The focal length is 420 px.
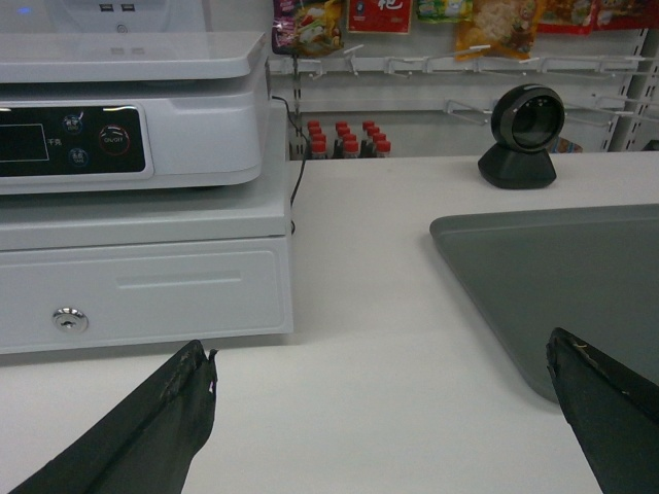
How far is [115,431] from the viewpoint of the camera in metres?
0.069

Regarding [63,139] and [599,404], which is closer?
[599,404]

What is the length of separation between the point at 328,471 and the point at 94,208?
0.719 feet

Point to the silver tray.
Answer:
(556,268)

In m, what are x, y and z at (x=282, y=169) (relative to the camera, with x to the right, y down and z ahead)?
(-0.043, -0.067, 0.332)

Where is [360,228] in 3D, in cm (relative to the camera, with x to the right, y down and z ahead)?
(2.9, -2.9, 49.2)

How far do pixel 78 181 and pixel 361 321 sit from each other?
0.223 m

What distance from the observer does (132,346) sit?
0.315 meters

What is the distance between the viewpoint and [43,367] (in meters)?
0.298

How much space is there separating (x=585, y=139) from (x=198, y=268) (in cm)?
128.8

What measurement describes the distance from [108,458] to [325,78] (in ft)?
3.674

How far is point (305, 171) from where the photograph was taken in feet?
2.184

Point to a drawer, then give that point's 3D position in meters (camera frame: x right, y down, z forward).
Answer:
[135,206], at (-0.131, -0.031, 0.270)

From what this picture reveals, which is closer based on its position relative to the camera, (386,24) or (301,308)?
(301,308)

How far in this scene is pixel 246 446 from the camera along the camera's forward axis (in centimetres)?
24.6

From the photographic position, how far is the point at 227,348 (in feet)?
1.033

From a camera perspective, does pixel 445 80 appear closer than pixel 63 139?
No

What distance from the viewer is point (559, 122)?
1.867ft

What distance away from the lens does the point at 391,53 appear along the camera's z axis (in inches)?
41.17
